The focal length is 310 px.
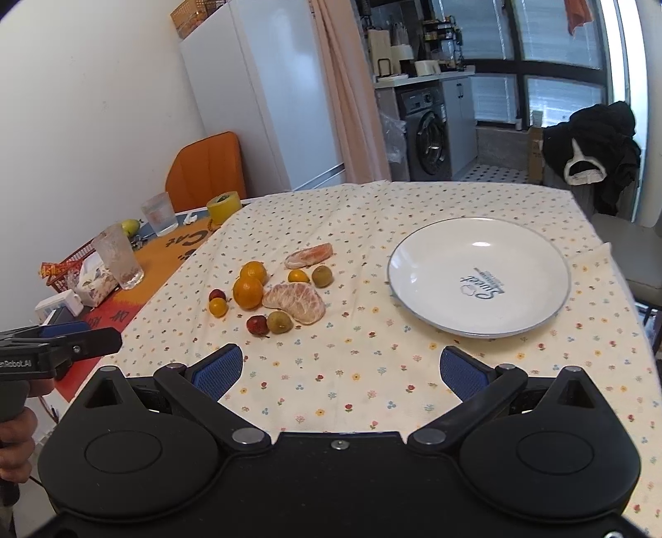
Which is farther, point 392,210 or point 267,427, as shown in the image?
point 392,210

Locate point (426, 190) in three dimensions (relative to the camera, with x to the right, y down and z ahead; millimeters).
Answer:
(170, -165, 580)

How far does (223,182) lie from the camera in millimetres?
1176

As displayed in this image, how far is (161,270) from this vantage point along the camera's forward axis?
1.854 feet

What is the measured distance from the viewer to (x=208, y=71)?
1029 mm

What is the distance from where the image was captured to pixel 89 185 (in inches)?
37.62

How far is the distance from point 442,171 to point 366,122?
0.962m

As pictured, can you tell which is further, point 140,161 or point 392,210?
point 140,161

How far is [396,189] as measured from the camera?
1.954ft

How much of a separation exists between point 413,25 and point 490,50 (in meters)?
0.735

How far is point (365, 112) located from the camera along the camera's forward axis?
1.262 meters

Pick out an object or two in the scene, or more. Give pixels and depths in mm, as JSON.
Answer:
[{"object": "plate", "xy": [480, 277], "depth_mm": 341}]

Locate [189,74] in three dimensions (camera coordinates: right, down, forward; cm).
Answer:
(-71.6, -94.7, 111.0)

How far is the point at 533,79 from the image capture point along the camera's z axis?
72.56 inches

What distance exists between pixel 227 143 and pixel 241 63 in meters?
0.350

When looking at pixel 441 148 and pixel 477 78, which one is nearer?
pixel 441 148

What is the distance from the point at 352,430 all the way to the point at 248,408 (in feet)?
0.348

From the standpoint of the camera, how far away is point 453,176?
223.2 centimetres
